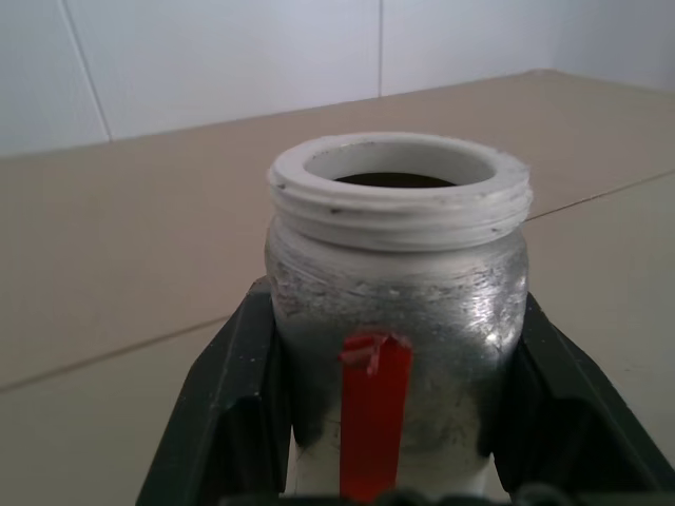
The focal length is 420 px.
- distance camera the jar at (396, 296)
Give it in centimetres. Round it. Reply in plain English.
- Somewhere near 6 centimeters.
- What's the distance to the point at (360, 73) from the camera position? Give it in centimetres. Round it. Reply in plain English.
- That's 59 centimeters.
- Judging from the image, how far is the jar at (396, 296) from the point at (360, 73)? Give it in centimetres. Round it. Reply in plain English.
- I'd say 60 centimeters.
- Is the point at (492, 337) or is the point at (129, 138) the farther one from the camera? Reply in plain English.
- The point at (129, 138), I'd say.
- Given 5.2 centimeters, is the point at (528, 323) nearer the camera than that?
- No.
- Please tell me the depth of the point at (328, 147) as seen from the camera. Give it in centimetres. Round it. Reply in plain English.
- I'd say 7 centimeters.
